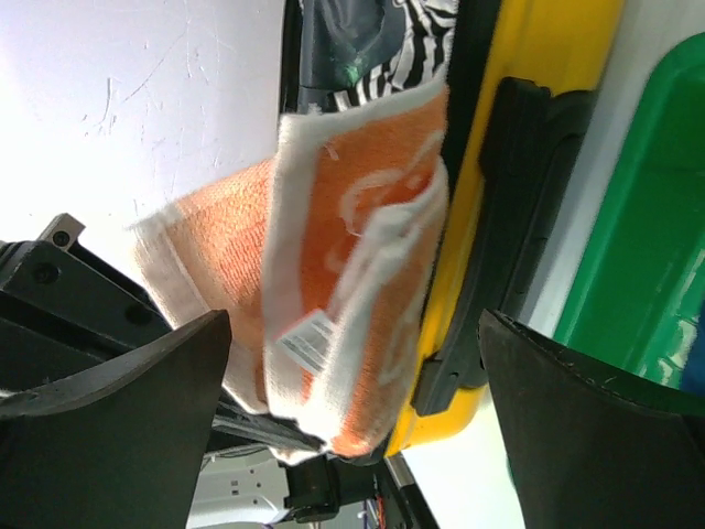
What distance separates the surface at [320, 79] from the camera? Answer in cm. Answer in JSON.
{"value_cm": 54.7}
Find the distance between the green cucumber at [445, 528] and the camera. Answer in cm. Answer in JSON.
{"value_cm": null}
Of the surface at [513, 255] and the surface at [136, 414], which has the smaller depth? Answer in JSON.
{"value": "surface at [136, 414]"}
